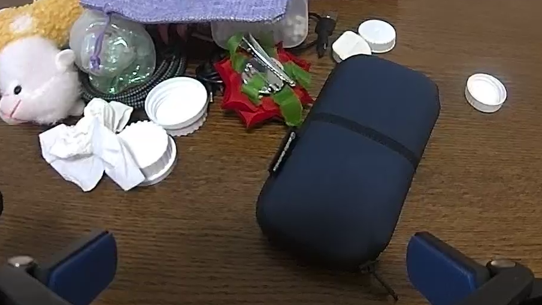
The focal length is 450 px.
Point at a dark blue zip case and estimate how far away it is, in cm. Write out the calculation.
Pixel: (350, 153)
Edge pixels: (284, 139), (411, 184)
Size in the image = √((411 − 284)² + (184 − 139)²) = 135 px
Physical size ≈ 7.4 cm
Depth = focal length × physical size ÷ size in the image = 450 × 7.4 ÷ 135 = 24.7 cm
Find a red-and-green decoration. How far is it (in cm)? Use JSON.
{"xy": [263, 84], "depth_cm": 26.4}
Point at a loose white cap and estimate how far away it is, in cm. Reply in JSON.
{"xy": [486, 93], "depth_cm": 28.2}
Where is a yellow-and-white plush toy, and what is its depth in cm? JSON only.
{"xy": [38, 57], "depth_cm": 28.0}
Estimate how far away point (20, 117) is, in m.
0.271
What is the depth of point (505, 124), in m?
0.275
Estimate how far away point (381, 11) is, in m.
0.357
